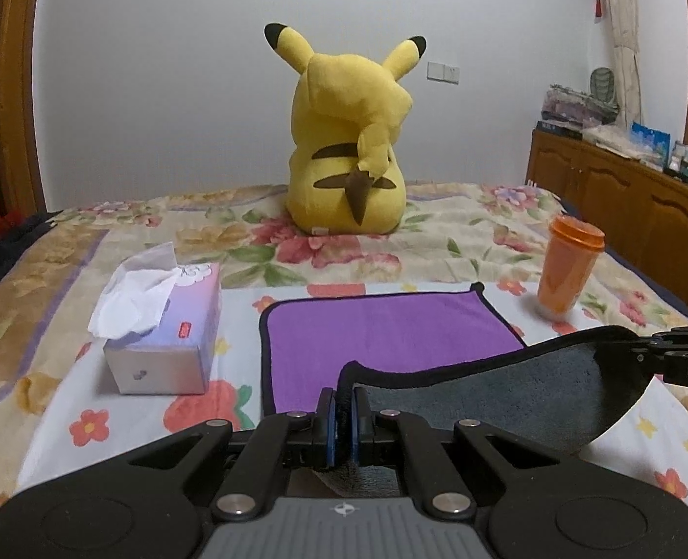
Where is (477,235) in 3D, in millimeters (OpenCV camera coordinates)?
(291, -101, 762)

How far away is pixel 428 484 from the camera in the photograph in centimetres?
6.1

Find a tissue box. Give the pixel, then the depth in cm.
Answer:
(166, 336), 28.2 cm

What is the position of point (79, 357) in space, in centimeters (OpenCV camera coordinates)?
(-30.2, 8.0, 32.7)

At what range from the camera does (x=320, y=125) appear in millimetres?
649

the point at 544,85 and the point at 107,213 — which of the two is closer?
the point at 107,213

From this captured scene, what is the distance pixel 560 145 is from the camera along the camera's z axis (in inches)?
61.67

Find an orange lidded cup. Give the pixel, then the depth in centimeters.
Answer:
(567,271), 41.6 centimeters

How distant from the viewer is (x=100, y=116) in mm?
1295

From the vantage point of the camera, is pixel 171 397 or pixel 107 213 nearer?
pixel 171 397

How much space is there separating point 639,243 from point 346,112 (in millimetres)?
1328

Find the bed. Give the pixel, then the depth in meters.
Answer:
(48, 277), 0.457 meters

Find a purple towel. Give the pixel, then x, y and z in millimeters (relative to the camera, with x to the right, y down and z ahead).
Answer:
(382, 336), at (42, 62, 394)

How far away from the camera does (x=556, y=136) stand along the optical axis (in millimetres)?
1581

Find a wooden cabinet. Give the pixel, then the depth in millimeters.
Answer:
[636,208], 1132 millimeters

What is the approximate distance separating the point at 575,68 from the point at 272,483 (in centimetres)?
243.4

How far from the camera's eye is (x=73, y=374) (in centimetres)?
29.6

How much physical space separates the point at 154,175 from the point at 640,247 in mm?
2170

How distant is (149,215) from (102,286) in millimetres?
333

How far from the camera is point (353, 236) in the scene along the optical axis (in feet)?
2.223

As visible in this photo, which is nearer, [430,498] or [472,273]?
[430,498]

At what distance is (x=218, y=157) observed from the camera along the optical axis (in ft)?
5.067

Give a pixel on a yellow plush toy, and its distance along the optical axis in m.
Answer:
(348,145), 0.648 m
